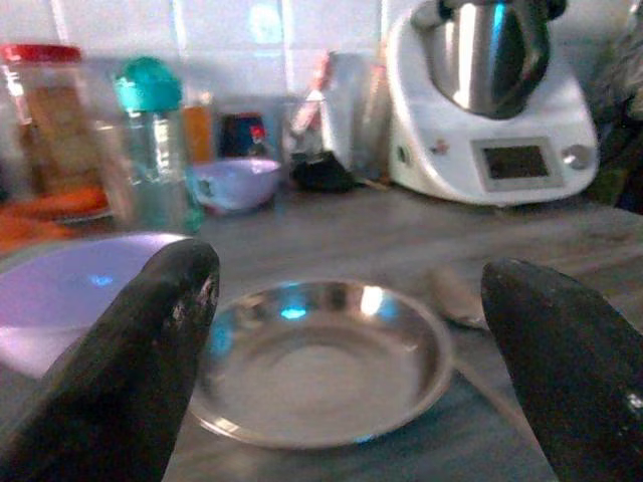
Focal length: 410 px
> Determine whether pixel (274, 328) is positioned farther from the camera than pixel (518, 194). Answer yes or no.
no
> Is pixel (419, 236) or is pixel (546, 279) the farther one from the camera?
pixel (419, 236)
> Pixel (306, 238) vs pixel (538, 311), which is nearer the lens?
pixel (538, 311)
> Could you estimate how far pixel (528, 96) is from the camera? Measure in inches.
22.6 in
